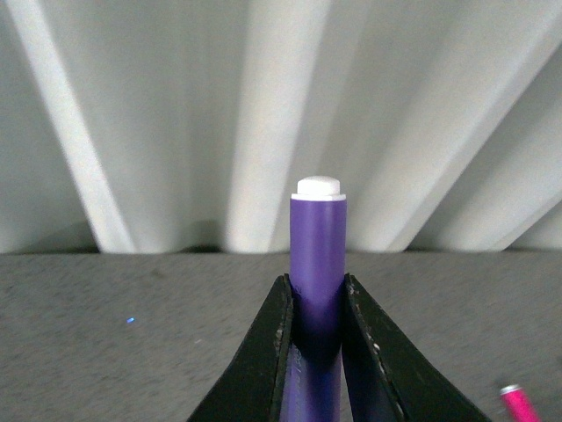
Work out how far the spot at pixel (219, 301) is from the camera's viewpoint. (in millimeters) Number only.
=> 363
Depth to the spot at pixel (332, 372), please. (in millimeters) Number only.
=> 91
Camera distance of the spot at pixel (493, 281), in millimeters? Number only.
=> 446
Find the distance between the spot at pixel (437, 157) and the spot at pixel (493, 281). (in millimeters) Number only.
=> 224
